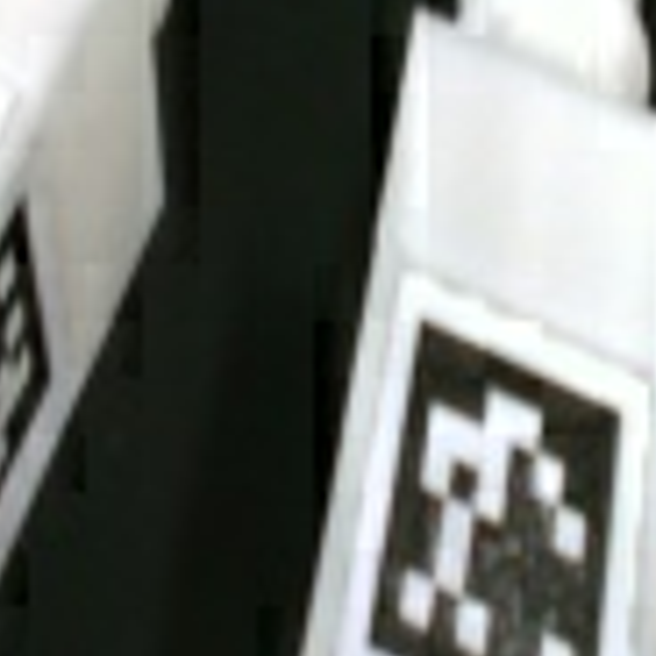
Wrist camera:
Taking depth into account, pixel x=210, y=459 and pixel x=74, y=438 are 1.6 centimeters apart.
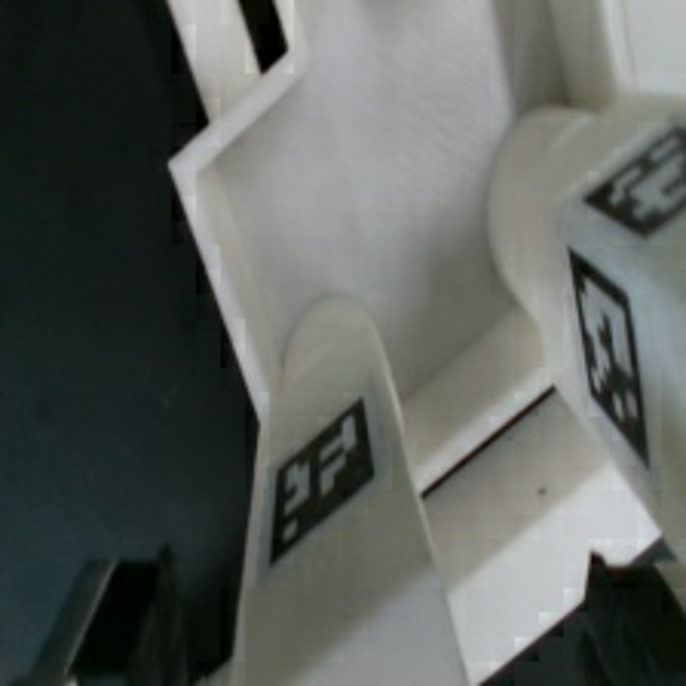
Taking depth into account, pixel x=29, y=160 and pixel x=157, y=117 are 3.6 centimeters apart.
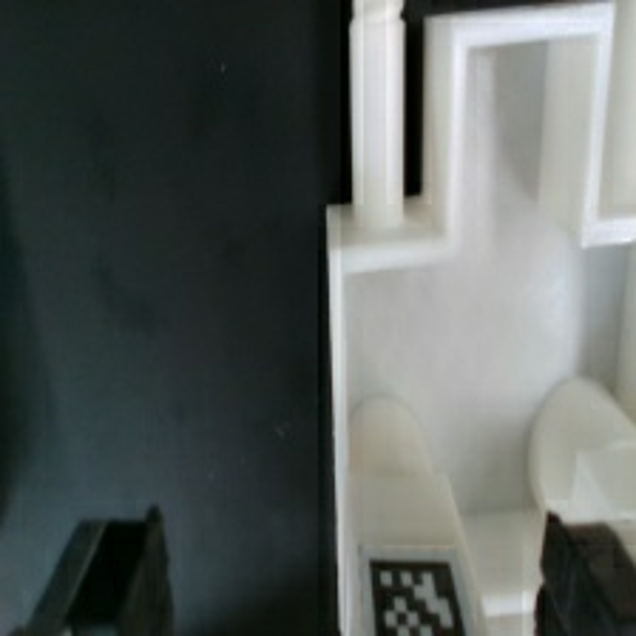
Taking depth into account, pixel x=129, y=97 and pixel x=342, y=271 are 7.2 centimeters apart.
